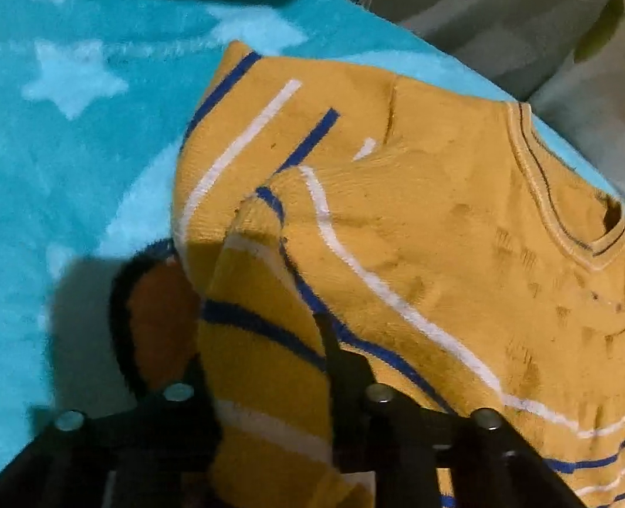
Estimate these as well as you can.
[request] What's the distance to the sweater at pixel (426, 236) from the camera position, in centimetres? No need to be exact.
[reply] 14 cm
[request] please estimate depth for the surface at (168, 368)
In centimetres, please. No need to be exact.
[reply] 13 cm
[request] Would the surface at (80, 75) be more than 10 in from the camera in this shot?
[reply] no
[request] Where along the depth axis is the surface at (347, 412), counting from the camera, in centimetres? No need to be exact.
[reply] 8 cm
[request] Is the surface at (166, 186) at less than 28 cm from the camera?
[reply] yes
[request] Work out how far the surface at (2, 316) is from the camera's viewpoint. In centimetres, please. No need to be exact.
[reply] 11 cm
